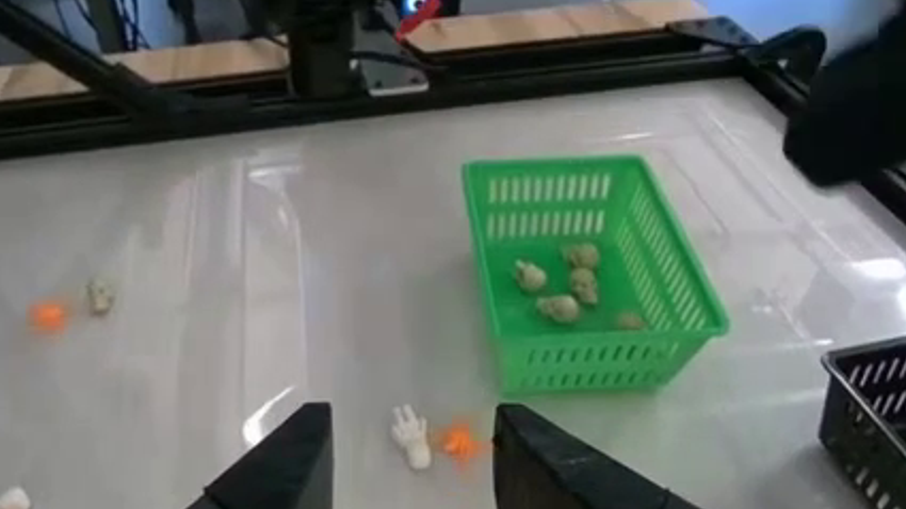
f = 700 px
(1) The green basket — how wide is it in reality (centimeters)? Just the number.
Solution: 12.1
(2) How far into the scene is the green basket, counting from the camera (centimeters)? Just the number.
Solution: 43.7
(3) Say how far the little white skeleton located at x=412, y=427 is from the green basket located at x=544, y=203. Measure in centimeters. Just the number.
Solution: 17.9
(4) How far does the little white skeleton located at x=412, y=427 lie from the point of view of this shot (centimeters)? Just the number.
Solution: 35.0
